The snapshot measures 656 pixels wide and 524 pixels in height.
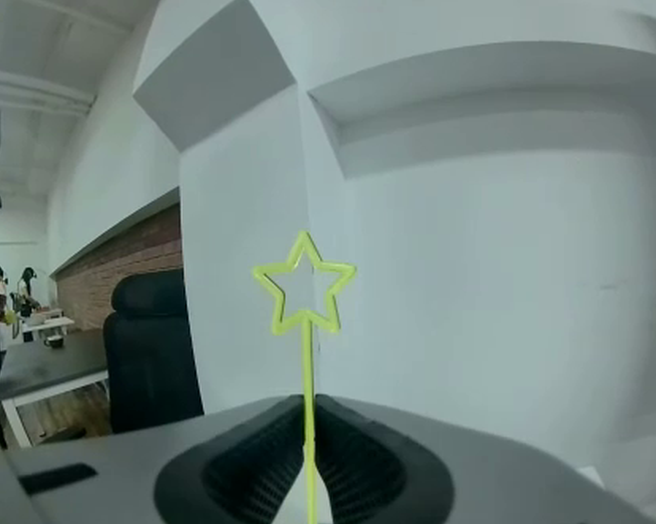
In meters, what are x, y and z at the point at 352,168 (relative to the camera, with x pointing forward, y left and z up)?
(0.558, -0.060, 0.224)

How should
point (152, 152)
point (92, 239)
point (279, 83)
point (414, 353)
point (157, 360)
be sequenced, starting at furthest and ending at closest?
point (92, 239), point (152, 152), point (157, 360), point (414, 353), point (279, 83)

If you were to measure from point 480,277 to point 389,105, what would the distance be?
16.83 inches

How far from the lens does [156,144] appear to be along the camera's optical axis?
2.435 feet

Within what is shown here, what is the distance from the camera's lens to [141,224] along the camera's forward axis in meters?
1.035

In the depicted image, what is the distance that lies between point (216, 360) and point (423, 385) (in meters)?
0.502

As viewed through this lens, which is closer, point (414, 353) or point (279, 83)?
point (279, 83)

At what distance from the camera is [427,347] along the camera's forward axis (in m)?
0.488

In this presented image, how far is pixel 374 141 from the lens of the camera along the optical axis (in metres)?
0.534

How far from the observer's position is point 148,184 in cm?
76.5

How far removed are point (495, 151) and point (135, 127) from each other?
1.336m

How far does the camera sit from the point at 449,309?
1.544 ft

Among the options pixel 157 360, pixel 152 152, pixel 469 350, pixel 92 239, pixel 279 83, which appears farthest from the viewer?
pixel 92 239

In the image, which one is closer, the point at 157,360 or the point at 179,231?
the point at 157,360

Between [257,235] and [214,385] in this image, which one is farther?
[214,385]

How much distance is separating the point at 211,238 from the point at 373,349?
1.515 ft

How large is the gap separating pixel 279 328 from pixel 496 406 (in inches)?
22.71

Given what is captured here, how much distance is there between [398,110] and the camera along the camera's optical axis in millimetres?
506

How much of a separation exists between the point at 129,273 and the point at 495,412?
173.2 centimetres

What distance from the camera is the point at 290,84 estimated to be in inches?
16.40

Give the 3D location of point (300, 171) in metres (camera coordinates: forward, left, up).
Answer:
(0.414, 0.048, 0.162)

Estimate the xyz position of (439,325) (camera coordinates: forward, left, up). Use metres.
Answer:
(0.478, -0.240, -0.132)

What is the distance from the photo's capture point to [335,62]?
0.404 metres
